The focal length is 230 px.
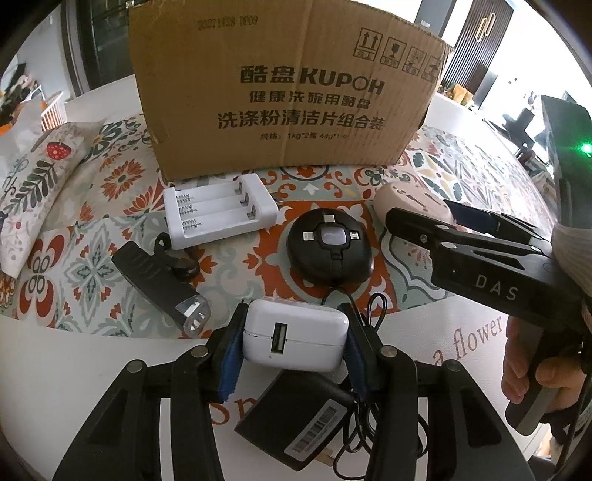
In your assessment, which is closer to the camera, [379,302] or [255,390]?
[255,390]

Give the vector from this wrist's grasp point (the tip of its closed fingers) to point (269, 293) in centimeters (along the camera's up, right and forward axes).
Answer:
(0.8, -1.5, 1.2)

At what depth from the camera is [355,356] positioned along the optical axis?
0.08m

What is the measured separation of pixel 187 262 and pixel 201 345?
2.68 inches

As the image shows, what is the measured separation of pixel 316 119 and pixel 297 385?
17.2 centimetres

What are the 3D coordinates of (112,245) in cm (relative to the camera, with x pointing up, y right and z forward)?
(0.5, -14.5, 14.0)

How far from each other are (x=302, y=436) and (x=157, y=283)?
10.9 cm

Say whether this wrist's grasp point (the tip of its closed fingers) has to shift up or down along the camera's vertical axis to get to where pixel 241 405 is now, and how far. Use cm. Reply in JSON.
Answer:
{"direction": "down", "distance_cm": 5.5}

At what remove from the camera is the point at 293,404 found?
0.292 ft

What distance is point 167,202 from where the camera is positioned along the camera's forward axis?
130mm

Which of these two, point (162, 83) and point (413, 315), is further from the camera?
point (413, 315)

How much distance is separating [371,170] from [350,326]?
0.18m

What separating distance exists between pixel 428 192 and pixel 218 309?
0.18m

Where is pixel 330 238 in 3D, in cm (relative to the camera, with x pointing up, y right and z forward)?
(0.8, 2.2, 13.7)

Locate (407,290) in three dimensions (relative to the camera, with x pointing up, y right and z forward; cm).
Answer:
(-3.0, 8.8, 15.7)

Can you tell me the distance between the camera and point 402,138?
0.18m

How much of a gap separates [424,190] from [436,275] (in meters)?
0.11

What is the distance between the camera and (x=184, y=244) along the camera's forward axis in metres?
0.13

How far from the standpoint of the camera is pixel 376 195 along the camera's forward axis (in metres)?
0.17

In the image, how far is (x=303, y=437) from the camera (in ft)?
0.27

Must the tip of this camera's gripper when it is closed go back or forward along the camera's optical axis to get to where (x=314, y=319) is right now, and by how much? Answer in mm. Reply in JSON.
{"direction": "back", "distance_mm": 42}

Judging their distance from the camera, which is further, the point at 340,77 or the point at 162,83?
the point at 340,77

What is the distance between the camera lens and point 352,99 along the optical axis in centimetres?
13.6

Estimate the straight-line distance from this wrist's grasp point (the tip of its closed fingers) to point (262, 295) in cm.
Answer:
2.4

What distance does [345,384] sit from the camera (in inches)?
4.04

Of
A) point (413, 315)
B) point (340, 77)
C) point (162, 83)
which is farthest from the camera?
point (413, 315)

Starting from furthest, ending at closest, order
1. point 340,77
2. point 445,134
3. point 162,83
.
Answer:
point 445,134 > point 340,77 > point 162,83
